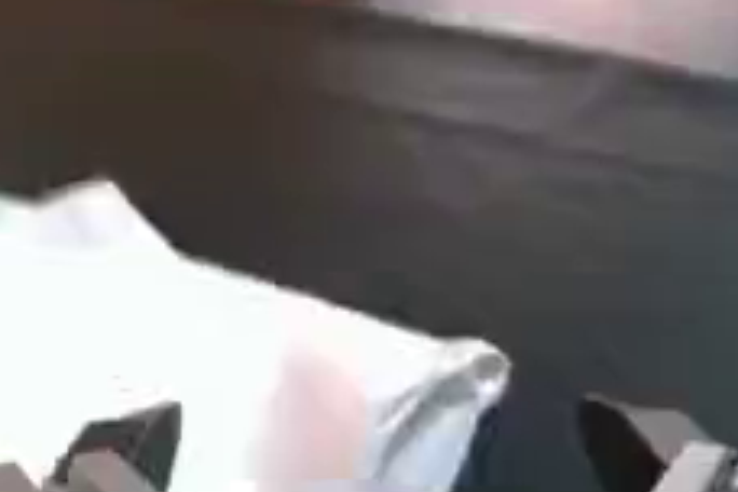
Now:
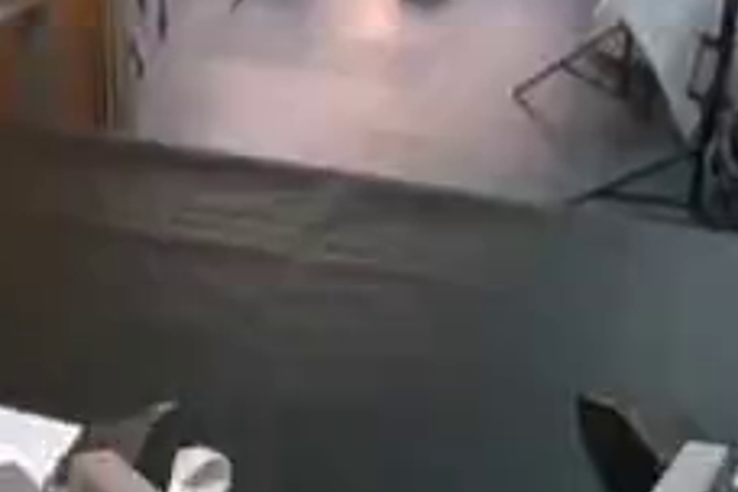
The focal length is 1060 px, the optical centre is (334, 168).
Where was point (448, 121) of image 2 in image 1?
[686, 21]
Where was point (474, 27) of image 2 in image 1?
out of view
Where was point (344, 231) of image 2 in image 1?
[621, 118]
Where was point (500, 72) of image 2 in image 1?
out of view
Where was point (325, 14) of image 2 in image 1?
out of view
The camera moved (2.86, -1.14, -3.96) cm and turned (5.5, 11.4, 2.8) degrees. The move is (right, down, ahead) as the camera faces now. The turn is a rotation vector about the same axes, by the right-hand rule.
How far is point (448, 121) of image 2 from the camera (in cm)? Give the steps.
Same point in image 1: (686, 21)
Lens distortion: small
Corrected for the turn = (686, 21) rotated by (-5.5, -11.4, -2.8) degrees = (457, 117)
Disparity in x = 457 - 448 = 9 px, too small to triangulate
Depth ≈ 337.7 cm
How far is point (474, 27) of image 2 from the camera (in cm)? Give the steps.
Same point in image 1: out of view, so can't triangulate
Depth ≈ 456.2 cm
